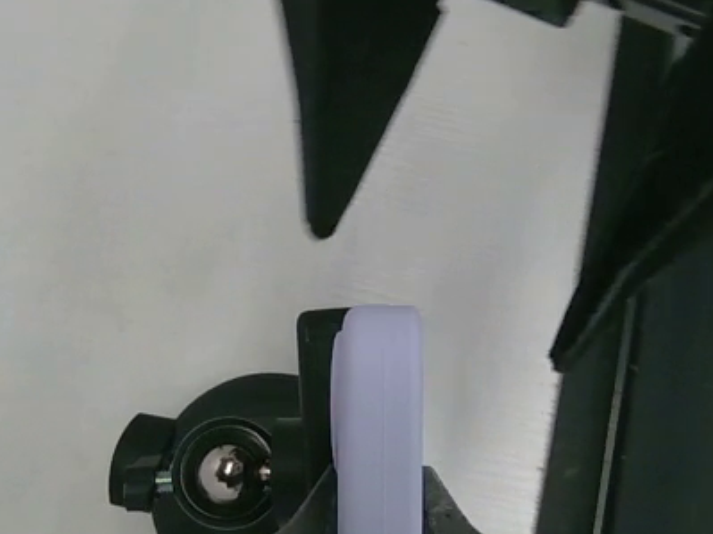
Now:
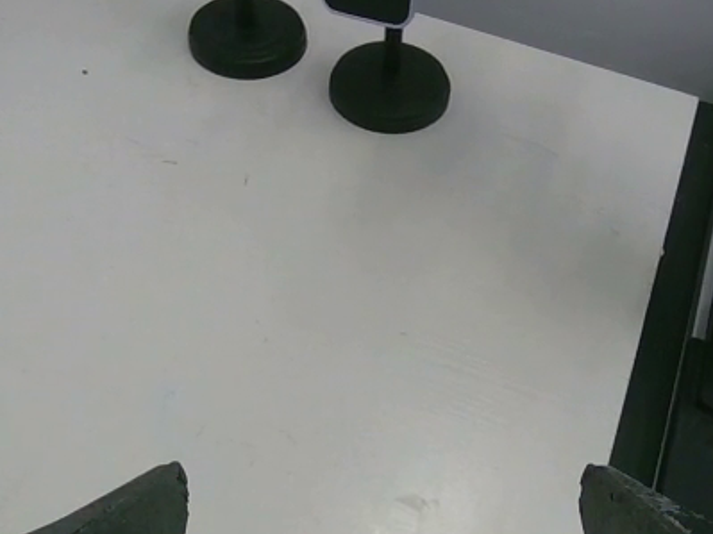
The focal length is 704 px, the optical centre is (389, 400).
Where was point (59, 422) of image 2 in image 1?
out of view
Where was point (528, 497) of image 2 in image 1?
[482, 319]
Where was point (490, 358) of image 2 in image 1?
[416, 139]
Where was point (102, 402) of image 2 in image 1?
out of view
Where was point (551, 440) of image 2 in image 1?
[504, 241]
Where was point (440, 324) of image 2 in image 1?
hidden
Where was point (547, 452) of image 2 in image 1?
[501, 258]
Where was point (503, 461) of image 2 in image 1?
[446, 277]
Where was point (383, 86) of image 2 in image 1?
out of view
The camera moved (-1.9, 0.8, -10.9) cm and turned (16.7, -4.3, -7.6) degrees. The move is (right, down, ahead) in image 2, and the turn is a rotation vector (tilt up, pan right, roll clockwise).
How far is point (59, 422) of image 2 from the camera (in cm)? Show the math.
Same point in image 1: out of view, so can't triangulate
Depth by eye ≈ 47.2 cm
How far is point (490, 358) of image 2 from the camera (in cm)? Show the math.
Same point in image 1: (416, 139)
Lens distortion: small
Without the rotation = (416, 139) rotated by (-16.7, 4.3, 7.6) degrees = (486, 363)
Disparity in y = 363 - 358 = 5 px, too small to triangulate
Depth by eye ≈ 52.1 cm
